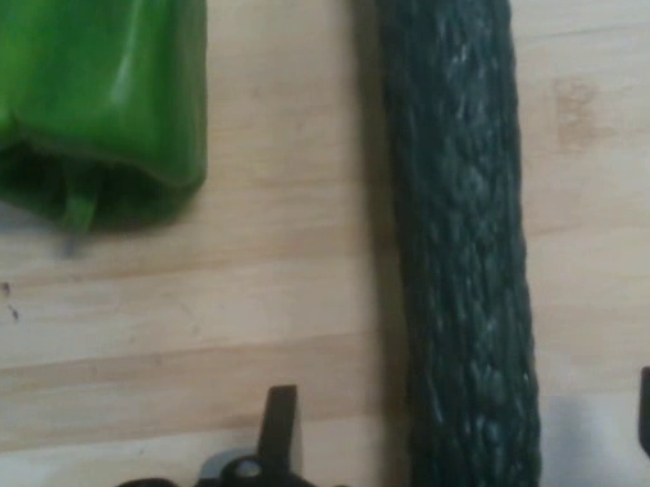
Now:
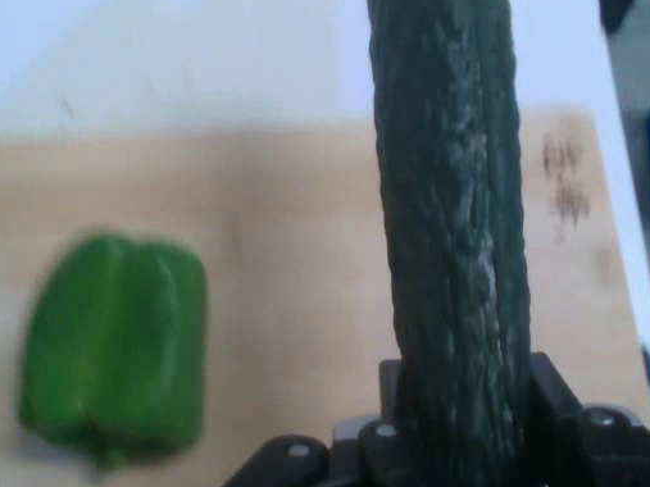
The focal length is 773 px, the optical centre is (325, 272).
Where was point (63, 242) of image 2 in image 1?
out of view
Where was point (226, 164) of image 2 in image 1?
out of view
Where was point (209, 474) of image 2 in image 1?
[221, 242]
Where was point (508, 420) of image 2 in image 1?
moved
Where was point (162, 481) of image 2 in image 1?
[158, 252]
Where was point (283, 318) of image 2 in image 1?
[314, 30]
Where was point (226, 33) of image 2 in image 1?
out of view
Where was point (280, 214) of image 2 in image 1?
out of view
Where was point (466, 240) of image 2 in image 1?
moved
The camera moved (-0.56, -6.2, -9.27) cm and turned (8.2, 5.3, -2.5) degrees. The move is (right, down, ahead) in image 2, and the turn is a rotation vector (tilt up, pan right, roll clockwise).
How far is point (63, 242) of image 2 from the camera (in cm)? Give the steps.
Same point in image 1: out of view, so can't triangulate
Estimated depth ≈ 35.2 cm
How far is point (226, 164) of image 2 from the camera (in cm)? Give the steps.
Same point in image 1: out of view, so can't triangulate
Estimated depth ≈ 36.8 cm
